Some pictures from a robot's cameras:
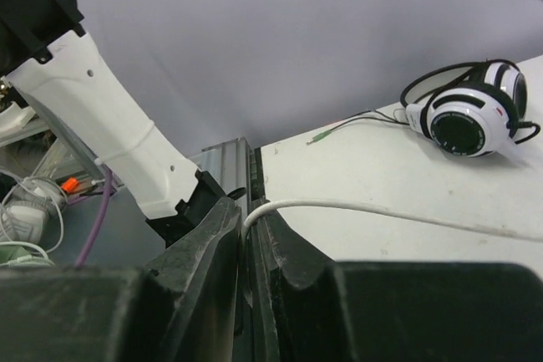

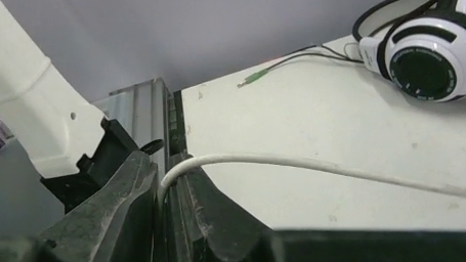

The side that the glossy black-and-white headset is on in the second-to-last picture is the right.
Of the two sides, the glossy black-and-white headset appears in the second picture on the right.
